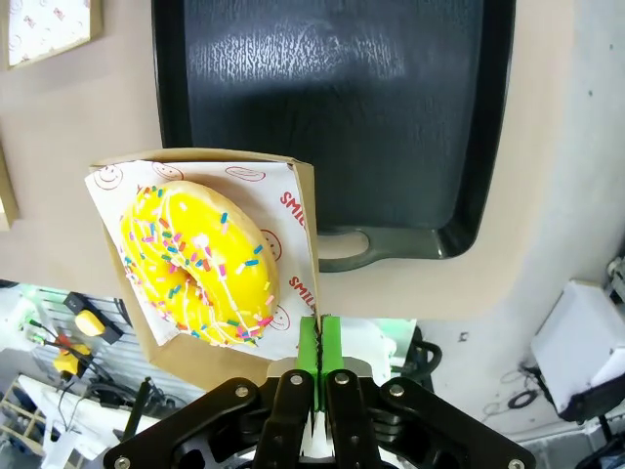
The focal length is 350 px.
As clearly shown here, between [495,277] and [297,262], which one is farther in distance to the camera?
[495,277]

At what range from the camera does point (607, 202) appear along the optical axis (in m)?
1.182

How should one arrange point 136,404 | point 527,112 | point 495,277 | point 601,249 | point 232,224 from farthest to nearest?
1. point 601,249
2. point 136,404
3. point 495,277
4. point 527,112
5. point 232,224

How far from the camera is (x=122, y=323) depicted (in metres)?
0.665

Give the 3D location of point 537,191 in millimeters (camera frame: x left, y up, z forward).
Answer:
(-231, 53, 315)

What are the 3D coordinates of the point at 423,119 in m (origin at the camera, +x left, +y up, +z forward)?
(-0.094, 0.106, 0.283)

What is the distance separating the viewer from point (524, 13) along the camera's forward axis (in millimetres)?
224

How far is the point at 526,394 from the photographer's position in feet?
6.354

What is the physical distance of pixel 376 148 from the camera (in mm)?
300

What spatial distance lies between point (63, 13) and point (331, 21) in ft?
0.880

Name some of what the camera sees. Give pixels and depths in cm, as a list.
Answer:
- paper-lined cardboard box [305, 200]: 14.1 cm
- yellow sprinkled donut [201, 258]: 14.1 cm

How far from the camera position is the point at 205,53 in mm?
260

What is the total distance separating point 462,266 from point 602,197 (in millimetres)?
1372

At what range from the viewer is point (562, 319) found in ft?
4.716

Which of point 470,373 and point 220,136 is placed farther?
point 470,373

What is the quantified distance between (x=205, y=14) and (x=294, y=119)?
4.78 inches

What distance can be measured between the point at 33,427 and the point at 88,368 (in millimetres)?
1846

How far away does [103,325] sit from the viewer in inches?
25.57
